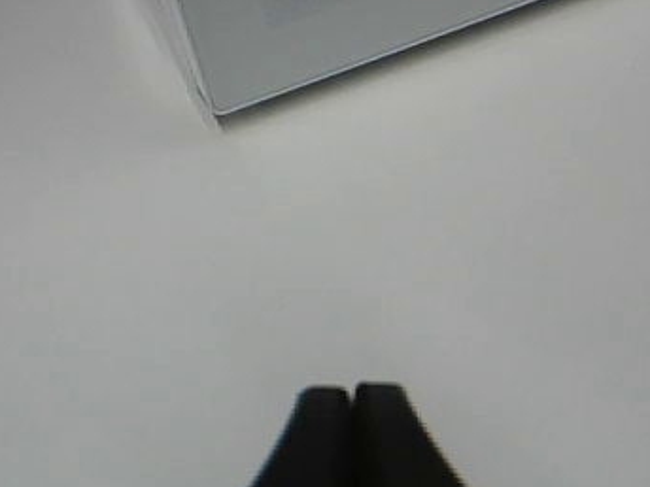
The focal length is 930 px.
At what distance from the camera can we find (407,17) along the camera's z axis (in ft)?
1.704

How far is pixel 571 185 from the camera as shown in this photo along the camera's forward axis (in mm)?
473

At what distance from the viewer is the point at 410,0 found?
20.14 inches

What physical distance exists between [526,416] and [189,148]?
250mm

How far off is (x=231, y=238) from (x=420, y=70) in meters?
0.157

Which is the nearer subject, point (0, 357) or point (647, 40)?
point (0, 357)

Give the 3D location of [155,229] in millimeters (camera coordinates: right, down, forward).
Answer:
(-90, -8, 499)

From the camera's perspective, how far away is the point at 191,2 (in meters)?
0.461

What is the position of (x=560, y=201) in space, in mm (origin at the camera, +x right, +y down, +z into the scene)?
(119, -22, 468)

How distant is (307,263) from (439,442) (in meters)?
0.119

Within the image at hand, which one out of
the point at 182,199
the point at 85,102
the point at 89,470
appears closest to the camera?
the point at 89,470

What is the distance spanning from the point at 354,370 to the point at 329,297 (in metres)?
0.045

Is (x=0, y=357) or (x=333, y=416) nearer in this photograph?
(x=333, y=416)

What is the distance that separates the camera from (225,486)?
0.396m

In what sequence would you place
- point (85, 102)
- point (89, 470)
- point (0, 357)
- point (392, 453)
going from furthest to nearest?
1. point (85, 102)
2. point (0, 357)
3. point (89, 470)
4. point (392, 453)

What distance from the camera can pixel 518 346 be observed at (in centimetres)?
41.7

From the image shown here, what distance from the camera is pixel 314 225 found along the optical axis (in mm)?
483

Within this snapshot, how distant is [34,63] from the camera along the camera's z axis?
61.2 cm

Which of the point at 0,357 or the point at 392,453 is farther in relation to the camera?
the point at 0,357

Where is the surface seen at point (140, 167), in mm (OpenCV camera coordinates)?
(-105, -44, 532)

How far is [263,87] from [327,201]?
3.01 inches

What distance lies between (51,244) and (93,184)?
4.6 centimetres

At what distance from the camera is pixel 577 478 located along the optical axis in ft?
1.229
